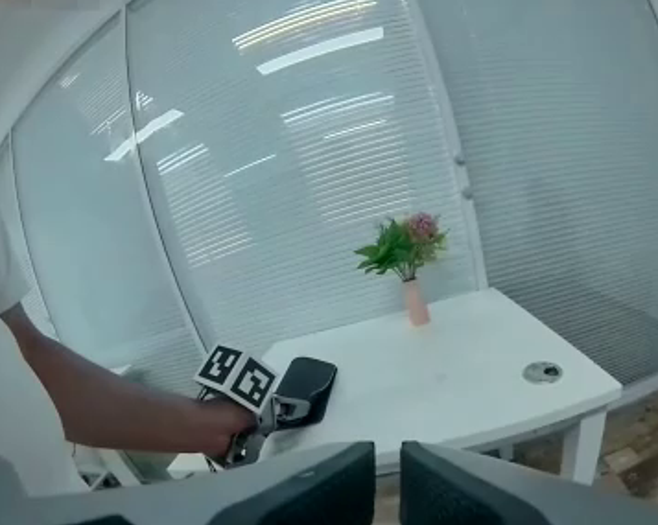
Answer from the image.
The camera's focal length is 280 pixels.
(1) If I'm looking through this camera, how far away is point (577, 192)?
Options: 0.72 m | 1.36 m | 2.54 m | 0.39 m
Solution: 0.72 m
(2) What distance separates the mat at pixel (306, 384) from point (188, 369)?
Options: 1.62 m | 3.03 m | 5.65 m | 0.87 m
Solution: 0.87 m
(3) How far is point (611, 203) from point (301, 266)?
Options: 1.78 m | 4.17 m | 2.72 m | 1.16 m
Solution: 1.16 m
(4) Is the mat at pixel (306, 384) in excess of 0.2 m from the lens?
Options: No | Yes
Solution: Yes
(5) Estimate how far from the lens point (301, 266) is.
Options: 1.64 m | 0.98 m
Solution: 0.98 m
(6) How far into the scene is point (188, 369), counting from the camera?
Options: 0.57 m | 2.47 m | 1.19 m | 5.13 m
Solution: 1.19 m
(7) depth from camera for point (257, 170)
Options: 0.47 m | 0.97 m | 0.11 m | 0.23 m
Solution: 0.97 m
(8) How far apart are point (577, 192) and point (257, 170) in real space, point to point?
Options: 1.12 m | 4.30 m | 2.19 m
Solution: 1.12 m
